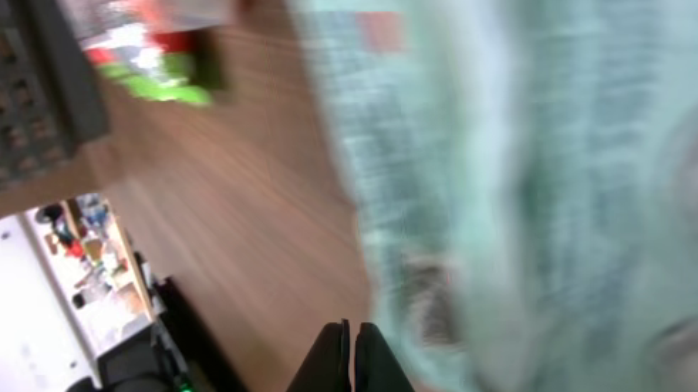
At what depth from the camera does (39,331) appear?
86.95 inches

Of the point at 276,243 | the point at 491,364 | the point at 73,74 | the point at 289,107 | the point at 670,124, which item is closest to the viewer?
the point at 670,124

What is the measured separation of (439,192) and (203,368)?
333 millimetres

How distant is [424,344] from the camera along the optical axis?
0.401 feet

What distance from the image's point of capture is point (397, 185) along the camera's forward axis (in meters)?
0.11

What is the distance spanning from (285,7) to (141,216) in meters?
0.42

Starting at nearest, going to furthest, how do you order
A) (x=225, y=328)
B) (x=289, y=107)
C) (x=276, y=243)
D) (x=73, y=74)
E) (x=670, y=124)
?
1. (x=670, y=124)
2. (x=289, y=107)
3. (x=276, y=243)
4. (x=225, y=328)
5. (x=73, y=74)

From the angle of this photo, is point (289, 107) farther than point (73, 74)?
No

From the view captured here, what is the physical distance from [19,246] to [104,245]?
51.8cm

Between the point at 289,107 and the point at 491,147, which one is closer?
the point at 491,147

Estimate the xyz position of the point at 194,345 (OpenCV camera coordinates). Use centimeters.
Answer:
(-12.9, 12.4, 38.9)

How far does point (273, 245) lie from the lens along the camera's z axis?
188 mm

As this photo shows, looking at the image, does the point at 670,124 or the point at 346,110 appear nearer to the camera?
the point at 670,124

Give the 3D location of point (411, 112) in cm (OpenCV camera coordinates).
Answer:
(1.3, -1.7, 9.6)

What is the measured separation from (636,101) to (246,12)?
0.11 meters

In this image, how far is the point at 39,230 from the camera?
6.697 feet

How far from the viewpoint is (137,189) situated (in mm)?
427

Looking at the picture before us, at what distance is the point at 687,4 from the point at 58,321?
270.4 cm

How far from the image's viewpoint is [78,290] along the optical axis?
2015mm

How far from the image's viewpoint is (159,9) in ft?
0.38

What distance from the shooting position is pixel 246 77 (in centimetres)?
15.1

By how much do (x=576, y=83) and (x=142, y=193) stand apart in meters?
0.41

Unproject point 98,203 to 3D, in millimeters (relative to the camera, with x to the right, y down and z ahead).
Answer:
(-948, 29, 1745)
